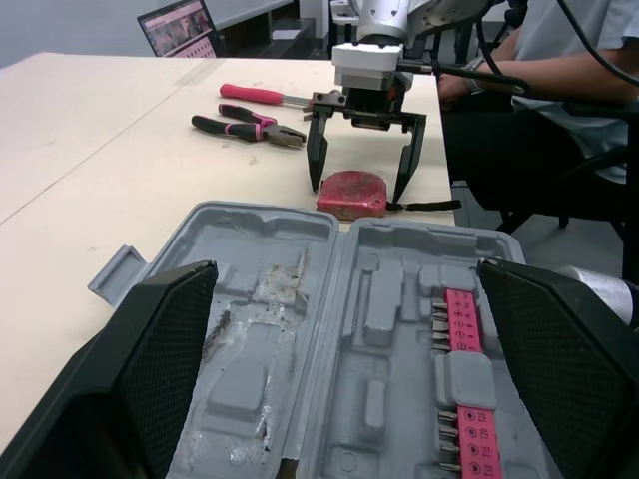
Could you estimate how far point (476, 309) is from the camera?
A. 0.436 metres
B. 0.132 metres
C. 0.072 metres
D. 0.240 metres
D
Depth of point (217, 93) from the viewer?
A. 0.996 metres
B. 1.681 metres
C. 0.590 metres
C
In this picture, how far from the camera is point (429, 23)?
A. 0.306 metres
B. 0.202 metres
A
